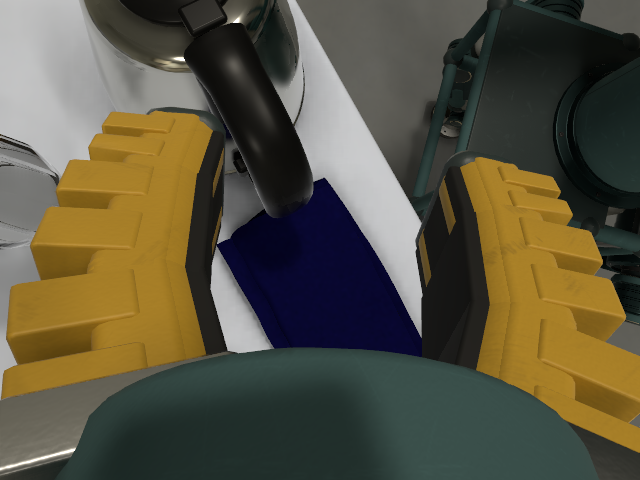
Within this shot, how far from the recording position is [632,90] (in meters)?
0.536

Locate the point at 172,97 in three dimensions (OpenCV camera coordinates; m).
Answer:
(-0.073, -0.071, 0.245)

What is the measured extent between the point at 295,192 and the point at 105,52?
11.1cm

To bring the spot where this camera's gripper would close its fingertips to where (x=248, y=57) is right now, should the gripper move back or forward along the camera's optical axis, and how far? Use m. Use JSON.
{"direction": "forward", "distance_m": 0.097}

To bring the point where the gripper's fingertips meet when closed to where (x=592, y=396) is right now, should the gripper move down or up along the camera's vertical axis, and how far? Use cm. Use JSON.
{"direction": "down", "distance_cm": 3.0}

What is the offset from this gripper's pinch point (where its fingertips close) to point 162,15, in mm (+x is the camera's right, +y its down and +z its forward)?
(-70, -89, 93)

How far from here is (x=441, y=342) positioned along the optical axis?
95 mm

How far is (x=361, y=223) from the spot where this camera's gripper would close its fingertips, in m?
0.246

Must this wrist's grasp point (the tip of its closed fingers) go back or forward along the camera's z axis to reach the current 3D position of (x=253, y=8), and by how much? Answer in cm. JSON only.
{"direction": "forward", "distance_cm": 10.6}

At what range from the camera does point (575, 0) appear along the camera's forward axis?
0.740 metres

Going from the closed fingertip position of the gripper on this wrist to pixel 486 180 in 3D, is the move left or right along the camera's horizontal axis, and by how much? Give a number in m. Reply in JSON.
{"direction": "right", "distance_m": 0.034}

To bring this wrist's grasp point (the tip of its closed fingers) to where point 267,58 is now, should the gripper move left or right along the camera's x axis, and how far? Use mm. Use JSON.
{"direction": "left", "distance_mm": 29}

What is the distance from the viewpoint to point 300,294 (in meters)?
0.344

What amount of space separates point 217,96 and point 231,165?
0.398 ft

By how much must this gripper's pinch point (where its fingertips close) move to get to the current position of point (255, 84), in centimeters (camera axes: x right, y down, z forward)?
(-3.0, -6.1, 9.7)

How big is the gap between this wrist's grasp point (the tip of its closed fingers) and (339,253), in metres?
0.232

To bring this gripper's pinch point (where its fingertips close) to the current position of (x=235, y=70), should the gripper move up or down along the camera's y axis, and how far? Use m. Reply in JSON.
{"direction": "up", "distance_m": 0.066}

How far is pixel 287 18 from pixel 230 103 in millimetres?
80

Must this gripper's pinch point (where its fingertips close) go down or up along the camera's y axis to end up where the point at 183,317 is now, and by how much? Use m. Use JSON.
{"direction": "down", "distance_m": 0.018}

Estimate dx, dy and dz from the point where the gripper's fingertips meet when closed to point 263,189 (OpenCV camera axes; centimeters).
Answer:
(-2.9, -1.7, 12.1)
